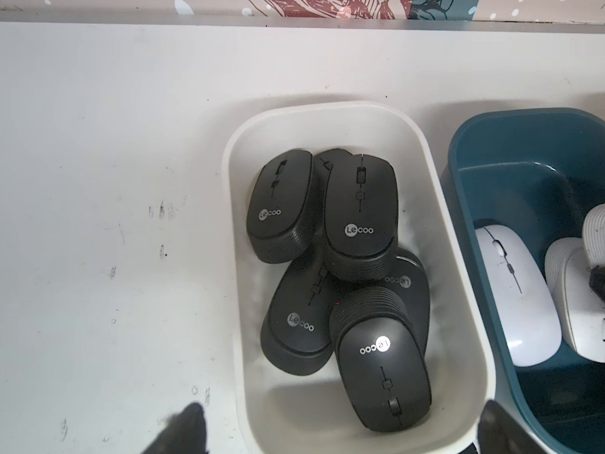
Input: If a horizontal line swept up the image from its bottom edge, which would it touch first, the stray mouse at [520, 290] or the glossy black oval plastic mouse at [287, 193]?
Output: the stray mouse
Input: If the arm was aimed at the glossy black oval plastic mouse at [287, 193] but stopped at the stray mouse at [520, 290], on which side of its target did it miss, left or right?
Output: right
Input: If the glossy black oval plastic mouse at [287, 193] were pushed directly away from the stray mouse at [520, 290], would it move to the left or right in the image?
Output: left
